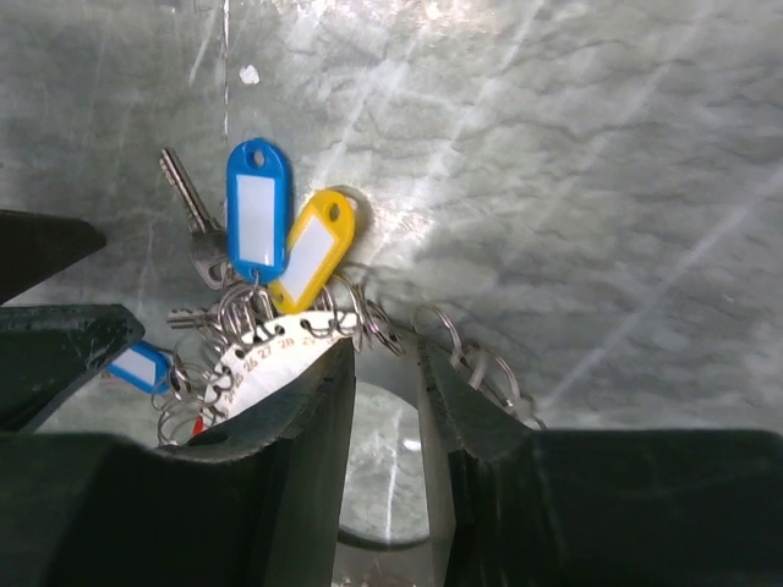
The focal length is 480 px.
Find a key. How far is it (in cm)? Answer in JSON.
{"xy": [208, 237], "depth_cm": 17.6}
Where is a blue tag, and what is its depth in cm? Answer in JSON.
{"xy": [142, 366], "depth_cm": 21.1}
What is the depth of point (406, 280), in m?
0.161
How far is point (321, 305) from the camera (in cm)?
17.4
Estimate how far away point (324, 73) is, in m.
0.143
